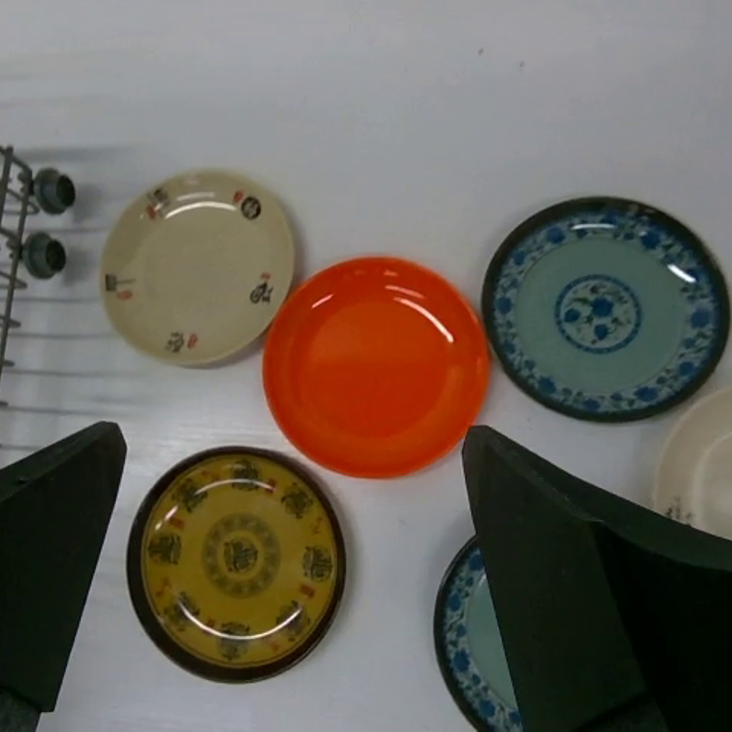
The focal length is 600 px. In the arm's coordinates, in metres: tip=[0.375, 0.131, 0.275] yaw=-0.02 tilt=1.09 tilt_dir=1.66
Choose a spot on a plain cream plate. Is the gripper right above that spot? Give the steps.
Plain cream plate: pixel (728, 458)
Spot straight below the gripper: (387, 471)
Error right in the picture ≈ 0.209 m
Error up in the picture ≈ 0.007 m
Picture right, in the arm's axes = (cos(yaw), sin(yaw)) = (cos(-0.02), sin(-0.02)) = (1.000, -0.020)
Picture up, in the arm's axes = (-sin(yaw), cos(yaw)) = (0.020, 1.000)
Move = error right × picture right + error up × picture up = 0.209 × (1.000, -0.020) + 0.007 × (0.020, 1.000) = (0.209, 0.003) m
Target = tip + move = (0.375, 0.131) + (0.209, 0.003) = (0.584, 0.134) m
Length of the move = √(0.209² + 0.003²) = 0.209 m
Lined up (within 0.02 m)? 0.209 ≥ 0.02, so no
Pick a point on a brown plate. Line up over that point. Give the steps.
Brown plate: pixel (238, 558)
Spot straight below the gripper: (387, 471)
Error right in the picture ≈ -0.103 m
Error up in the picture ≈ -0.059 m
Picture right, in the arm's axes = (cos(yaw), sin(yaw)) = (cos(-0.02), sin(-0.02)) = (1.000, -0.020)
Picture up, in the arm's axes = (-sin(yaw), cos(yaw)) = (0.020, 1.000)
Move = error right × picture right + error up × picture up = -0.103 × (1.000, -0.020) + (-0.059) × (0.020, 1.000) = (-0.104, -0.057) m
Target = tip + move = (0.375, 0.131) + (-0.104, -0.057) = (0.271, 0.074) m
Length of the move = √((-0.104)² + (-0.057)²) = 0.119 m
Lined up already (within 0.02 m)? 0.119 ≥ 0.02, so no
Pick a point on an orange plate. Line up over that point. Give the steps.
Orange plate: pixel (375, 363)
Spot straight below the gripper: (387, 471)
Error right in the picture ≈ -0.007 m
Error up in the picture ≈ 0.073 m
Picture right, in the arm's axes = (cos(yaw), sin(yaw)) = (cos(-0.02), sin(-0.02)) = (1.000, -0.020)
Picture up, in the arm's axes = (-sin(yaw), cos(yaw)) = (0.020, 1.000)
Move = error right × picture right + error up × picture up = -0.007 × (1.000, -0.020) + 0.073 × (0.020, 1.000) = (-0.006, 0.073) m
Target = tip + move = (0.375, 0.131) + (-0.006, 0.073) = (0.369, 0.204) m
Length of the move = √((-0.006)² + 0.073²) = 0.073 m
Lined up already (within 0.02 m)? 0.073 ≥ 0.02, so no
